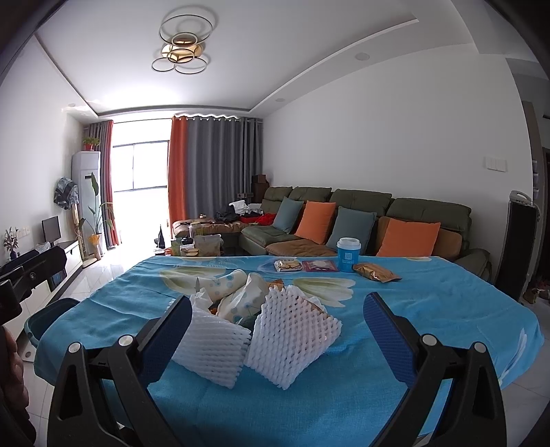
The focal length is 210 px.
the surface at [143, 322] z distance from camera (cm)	26
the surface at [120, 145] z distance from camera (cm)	281
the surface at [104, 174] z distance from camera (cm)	255
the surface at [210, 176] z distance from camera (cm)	359
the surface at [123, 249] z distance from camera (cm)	290
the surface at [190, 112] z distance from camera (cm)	302
